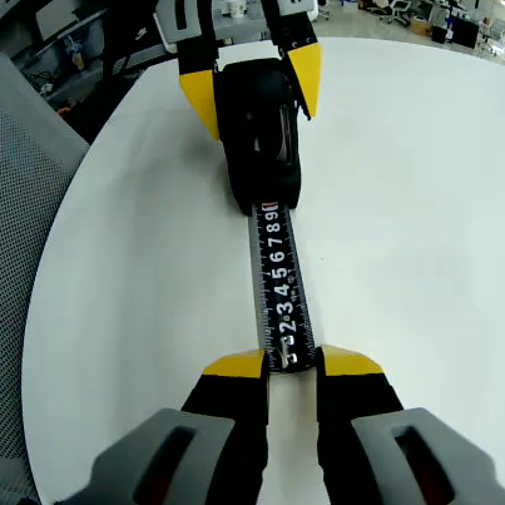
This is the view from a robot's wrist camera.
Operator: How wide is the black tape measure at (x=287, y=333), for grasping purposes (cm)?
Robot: About 2.3 cm.
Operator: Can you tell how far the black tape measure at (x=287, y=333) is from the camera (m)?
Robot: The black tape measure at (x=287, y=333) sits about 0.117 m away.
